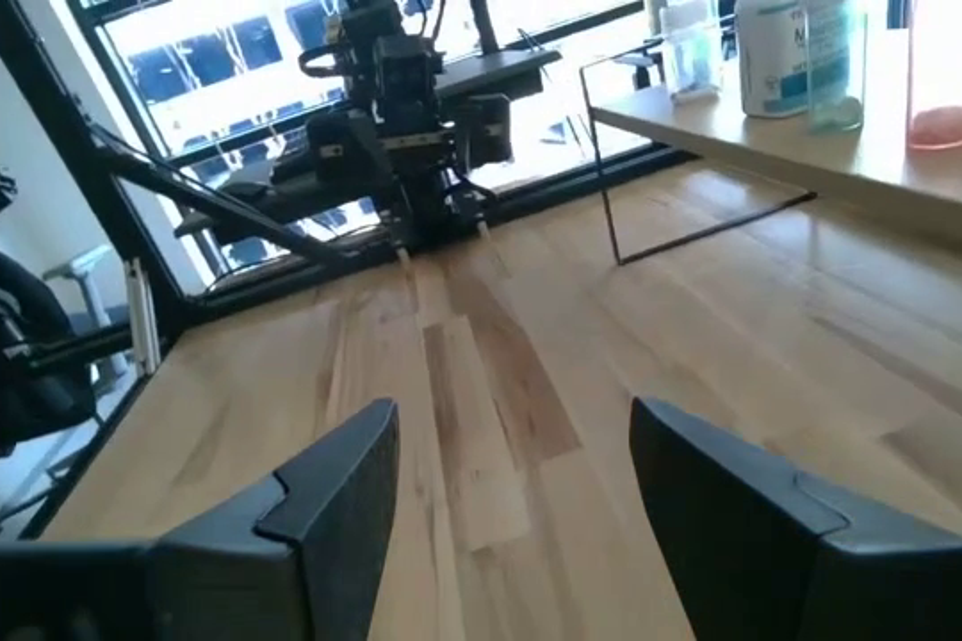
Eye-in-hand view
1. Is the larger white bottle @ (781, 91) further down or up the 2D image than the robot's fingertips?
The larger white bottle @ (781, 91) is further up in the 2D image.
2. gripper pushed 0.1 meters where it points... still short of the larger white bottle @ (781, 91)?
Yes
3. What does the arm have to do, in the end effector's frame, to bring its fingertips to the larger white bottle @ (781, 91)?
Shift 15.1 centimeters right, 6.4 centimeters up and 22.4 centimeters forward.
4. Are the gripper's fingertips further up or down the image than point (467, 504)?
The gripper's fingertips are further up in the image.
